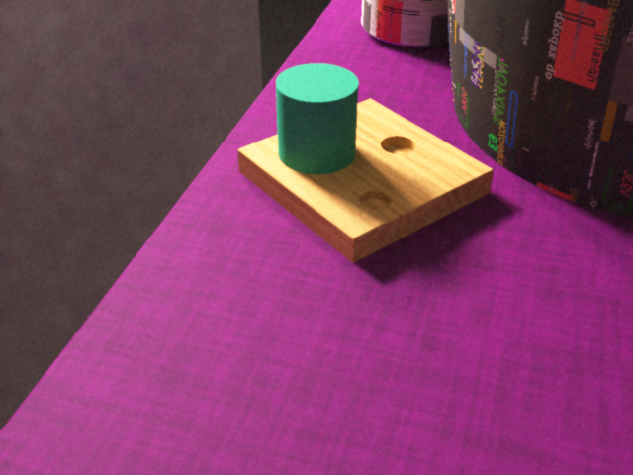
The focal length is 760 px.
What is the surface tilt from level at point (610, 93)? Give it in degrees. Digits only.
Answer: 83
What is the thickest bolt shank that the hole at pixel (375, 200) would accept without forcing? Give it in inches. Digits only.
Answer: 0.5
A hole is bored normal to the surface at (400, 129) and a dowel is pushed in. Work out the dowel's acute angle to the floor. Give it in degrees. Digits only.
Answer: 90
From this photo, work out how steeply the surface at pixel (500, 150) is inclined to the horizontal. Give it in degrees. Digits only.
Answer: 79
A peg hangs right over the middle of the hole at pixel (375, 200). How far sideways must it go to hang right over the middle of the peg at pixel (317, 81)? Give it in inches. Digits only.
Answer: 1.7
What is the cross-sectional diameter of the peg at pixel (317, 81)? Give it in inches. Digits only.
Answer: 1.4
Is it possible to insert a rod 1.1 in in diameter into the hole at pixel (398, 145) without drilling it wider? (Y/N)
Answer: N
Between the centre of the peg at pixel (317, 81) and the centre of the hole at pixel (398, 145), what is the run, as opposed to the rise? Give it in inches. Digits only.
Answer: 1.5
